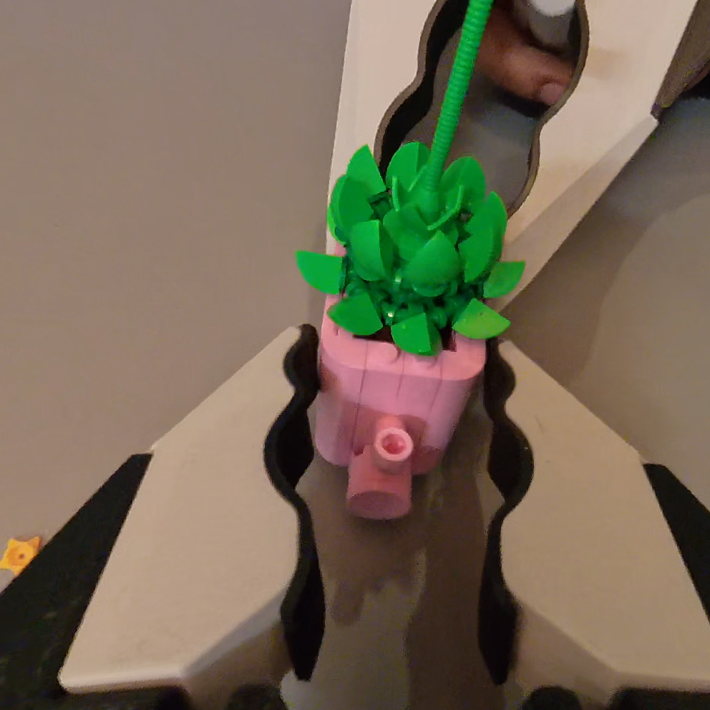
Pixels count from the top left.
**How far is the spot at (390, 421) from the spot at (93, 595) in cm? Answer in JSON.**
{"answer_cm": 7.0}

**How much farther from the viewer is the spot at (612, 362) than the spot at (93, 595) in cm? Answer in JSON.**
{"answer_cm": 11.4}

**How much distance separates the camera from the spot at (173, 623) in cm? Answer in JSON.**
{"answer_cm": 6.9}

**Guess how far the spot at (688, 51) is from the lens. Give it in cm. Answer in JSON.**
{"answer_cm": 12.7}

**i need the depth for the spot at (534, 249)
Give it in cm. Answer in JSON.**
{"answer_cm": 14.0}

